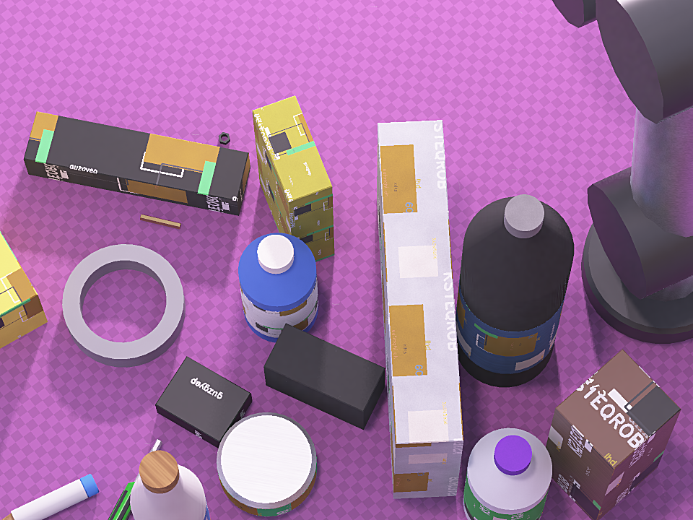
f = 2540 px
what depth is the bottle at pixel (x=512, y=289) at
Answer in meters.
The depth of the bottle at pixel (x=512, y=289) is 1.99 m.

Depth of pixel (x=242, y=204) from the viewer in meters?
In this image, the depth of pixel (x=242, y=204) is roughly 2.28 m.

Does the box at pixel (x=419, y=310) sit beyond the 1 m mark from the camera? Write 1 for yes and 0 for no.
1

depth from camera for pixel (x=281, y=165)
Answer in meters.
From the viewpoint of this photo, pixel (x=281, y=165) is 2.11 m away.

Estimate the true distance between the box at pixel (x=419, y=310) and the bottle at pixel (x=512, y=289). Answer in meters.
As the crow flies, the box at pixel (x=419, y=310) to the bottle at pixel (x=512, y=289) is 0.10 m.

